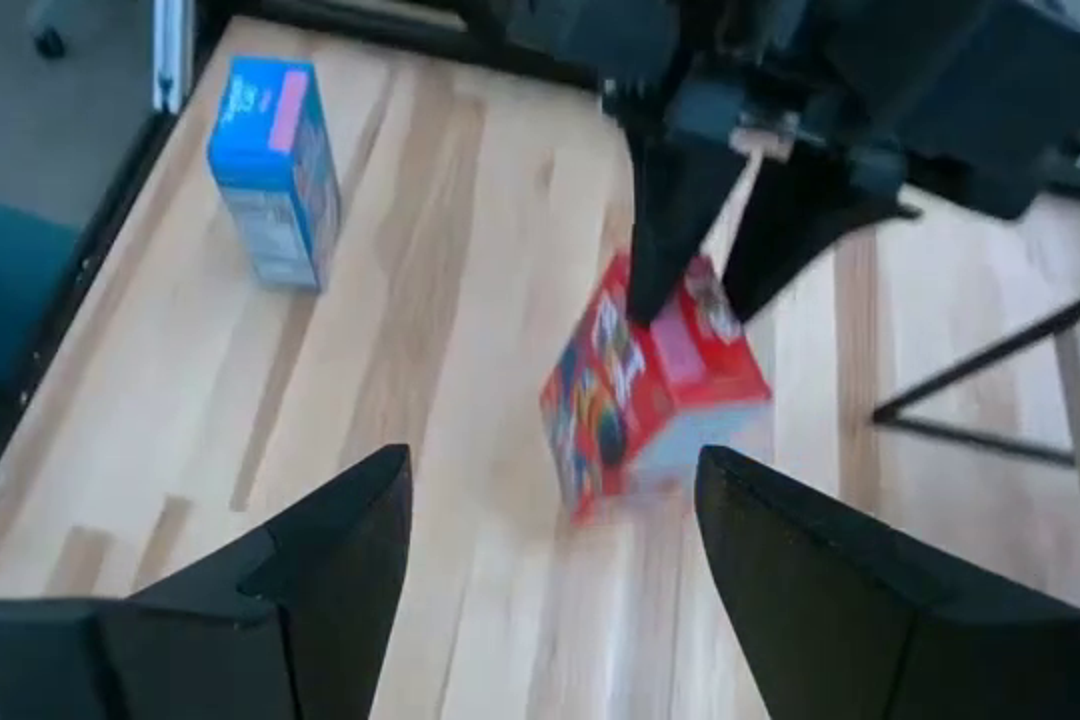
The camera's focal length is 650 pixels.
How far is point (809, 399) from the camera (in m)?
0.44
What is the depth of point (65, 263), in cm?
41.7
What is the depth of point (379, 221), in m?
0.46
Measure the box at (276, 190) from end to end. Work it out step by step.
Actual span ~ 13.4 cm
Endpoints: (250, 59), (295, 285)
Span in pixels = sqrt((295 - 250)**2 + (285 - 59)**2) = 230 px
